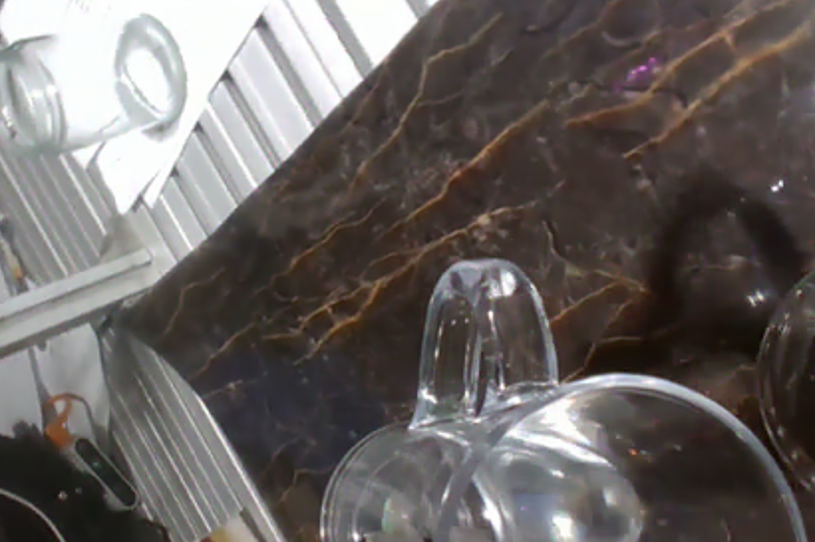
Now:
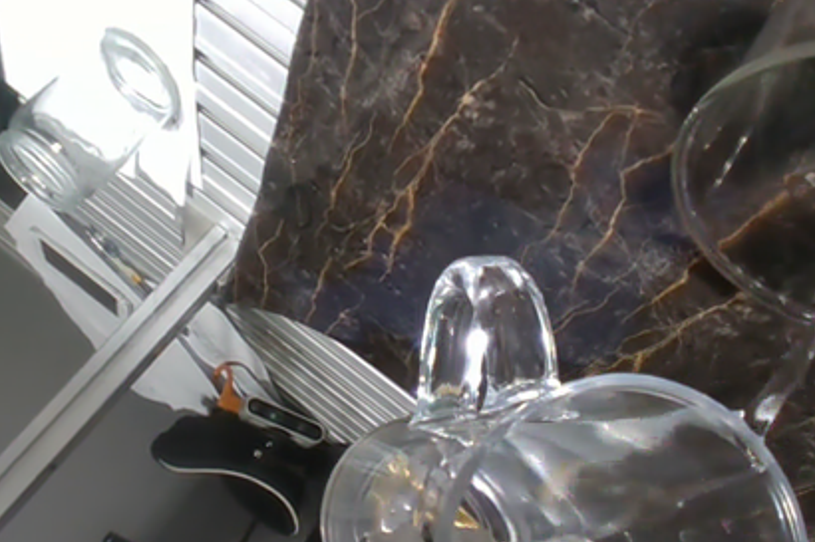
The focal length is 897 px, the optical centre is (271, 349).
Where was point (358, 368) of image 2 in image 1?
[204, 446]
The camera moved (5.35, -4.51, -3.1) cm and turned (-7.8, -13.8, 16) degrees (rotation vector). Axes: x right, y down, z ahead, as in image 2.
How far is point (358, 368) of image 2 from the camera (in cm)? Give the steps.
Match in image 1: (204, 446)
Lens distortion: small
Without the rotation = (204, 446) rotated by (7.8, 13.8, -16) degrees = (431, 309)
Shift in x = 431 - 358 = 73 px
Pixels from centre = 431 - 271 = 160 px
Depth = (focal length × move right - pixels from centre × move ahead) / shift = (897 × 5.35 - 160 × (-3.1)) / 73 = (4798.95 - (-496)) / 73 = 5294.95 / 73 = 72.5 cm
